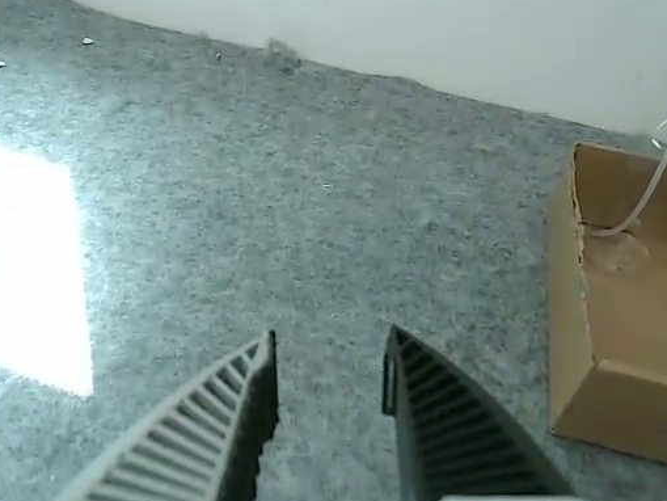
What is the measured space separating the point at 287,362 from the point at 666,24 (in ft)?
1.293

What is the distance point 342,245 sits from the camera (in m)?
0.372

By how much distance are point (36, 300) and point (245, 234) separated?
0.402 ft

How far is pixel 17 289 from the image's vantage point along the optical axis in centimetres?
32.8

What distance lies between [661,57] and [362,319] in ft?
1.132

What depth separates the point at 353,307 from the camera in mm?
339

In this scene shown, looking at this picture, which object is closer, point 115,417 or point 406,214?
point 115,417

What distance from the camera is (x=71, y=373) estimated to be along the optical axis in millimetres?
293

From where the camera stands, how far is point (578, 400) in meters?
0.266

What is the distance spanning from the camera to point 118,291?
13.11 inches

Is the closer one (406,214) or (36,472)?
(36,472)

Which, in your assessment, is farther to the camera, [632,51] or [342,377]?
[632,51]

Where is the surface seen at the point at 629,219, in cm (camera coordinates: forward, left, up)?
(37.8, -19.0, 2.0)

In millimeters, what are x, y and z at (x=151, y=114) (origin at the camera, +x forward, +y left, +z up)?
(451, 138, 103)

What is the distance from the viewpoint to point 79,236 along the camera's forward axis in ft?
1.181

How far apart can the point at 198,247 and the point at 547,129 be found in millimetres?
294

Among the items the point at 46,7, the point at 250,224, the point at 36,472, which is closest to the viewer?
the point at 36,472

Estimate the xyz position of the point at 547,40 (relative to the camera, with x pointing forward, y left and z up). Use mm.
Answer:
(490, -177, 174)

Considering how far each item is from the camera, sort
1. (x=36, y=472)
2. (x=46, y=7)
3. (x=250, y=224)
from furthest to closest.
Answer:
(x=46, y=7) > (x=250, y=224) > (x=36, y=472)

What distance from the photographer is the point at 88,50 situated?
505 millimetres

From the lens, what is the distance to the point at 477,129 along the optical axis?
1.539 ft

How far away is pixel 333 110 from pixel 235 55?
110mm

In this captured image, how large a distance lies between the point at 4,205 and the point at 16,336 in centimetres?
10.8
